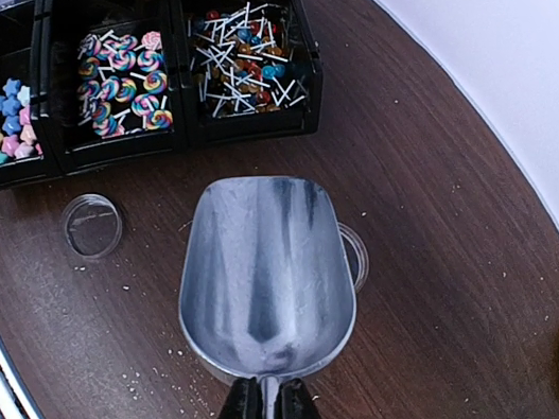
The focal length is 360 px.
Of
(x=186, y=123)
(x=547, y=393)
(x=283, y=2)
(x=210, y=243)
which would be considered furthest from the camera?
(x=547, y=393)

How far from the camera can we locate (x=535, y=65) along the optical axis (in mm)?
390

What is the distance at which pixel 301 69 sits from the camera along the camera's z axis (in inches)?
12.56

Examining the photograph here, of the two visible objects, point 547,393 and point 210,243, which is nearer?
point 210,243

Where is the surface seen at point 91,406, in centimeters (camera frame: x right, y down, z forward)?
(-18.1, 19.5, 28.2)

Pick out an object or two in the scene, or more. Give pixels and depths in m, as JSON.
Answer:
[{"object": "empty metal scoop", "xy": [267, 266], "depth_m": 0.128}]

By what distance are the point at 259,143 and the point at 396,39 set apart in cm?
30.9

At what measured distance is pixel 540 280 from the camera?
42.9cm

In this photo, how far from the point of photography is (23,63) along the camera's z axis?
0.988 ft

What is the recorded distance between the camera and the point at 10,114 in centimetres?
28.9

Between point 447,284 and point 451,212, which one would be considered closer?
point 447,284

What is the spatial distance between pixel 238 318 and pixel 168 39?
25.8 cm

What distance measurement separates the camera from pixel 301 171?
402 mm

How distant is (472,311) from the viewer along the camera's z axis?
1.285 ft

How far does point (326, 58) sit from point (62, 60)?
338 mm

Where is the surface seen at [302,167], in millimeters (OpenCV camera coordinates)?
(26, -48, 405)

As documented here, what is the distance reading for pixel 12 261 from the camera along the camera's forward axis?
306mm

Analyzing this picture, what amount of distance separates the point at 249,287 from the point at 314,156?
307 millimetres
